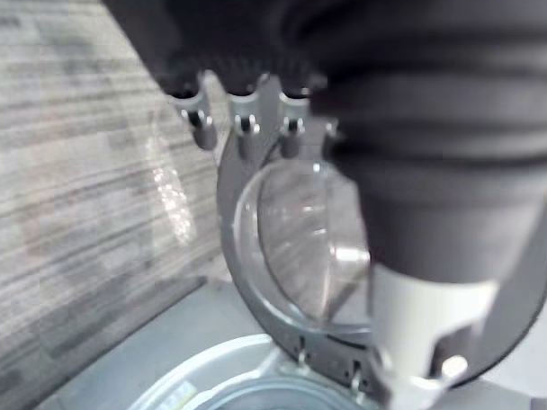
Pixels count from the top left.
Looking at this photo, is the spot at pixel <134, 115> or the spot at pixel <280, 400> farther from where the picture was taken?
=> the spot at pixel <134, 115>
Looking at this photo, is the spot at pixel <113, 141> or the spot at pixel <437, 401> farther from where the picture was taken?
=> the spot at pixel <113, 141>
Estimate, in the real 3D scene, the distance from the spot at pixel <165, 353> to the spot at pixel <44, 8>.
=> about 0.606 meters
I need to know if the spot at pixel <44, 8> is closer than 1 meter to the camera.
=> yes
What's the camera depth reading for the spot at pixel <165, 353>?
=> about 0.495 meters
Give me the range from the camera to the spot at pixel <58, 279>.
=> about 0.463 meters
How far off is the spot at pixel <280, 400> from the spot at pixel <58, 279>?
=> about 0.419 meters
